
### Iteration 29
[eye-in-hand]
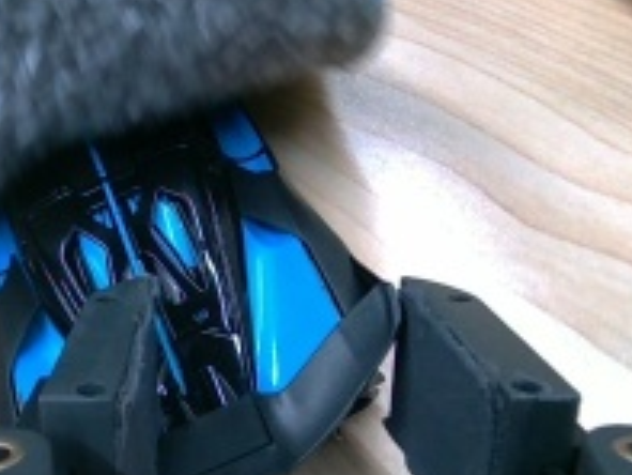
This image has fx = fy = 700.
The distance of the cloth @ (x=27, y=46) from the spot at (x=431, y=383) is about 9.3 centimeters.
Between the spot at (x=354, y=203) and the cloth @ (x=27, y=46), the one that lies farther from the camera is the spot at (x=354, y=203).
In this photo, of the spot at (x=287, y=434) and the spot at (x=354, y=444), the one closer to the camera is the spot at (x=287, y=434).
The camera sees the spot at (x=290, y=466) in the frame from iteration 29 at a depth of 8.9 centimeters.

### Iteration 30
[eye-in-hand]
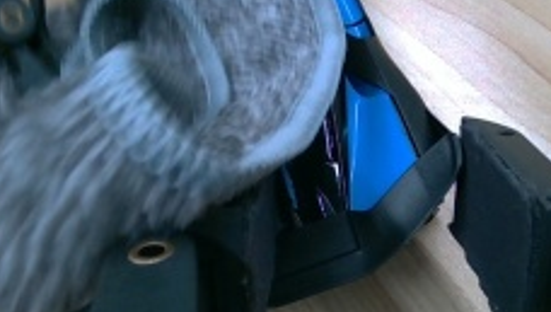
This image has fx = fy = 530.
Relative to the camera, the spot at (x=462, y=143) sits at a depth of 9.1 centimeters.
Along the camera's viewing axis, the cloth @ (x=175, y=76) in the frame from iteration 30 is 9.8 centimeters out.
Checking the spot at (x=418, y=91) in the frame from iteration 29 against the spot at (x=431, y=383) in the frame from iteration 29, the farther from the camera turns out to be the spot at (x=418, y=91) in the frame from iteration 29.
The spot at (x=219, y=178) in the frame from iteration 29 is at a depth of 13.4 centimeters.
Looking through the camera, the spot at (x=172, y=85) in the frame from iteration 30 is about 9.5 centimeters away.
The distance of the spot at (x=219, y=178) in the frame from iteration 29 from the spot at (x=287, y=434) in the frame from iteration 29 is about 6.0 centimeters.
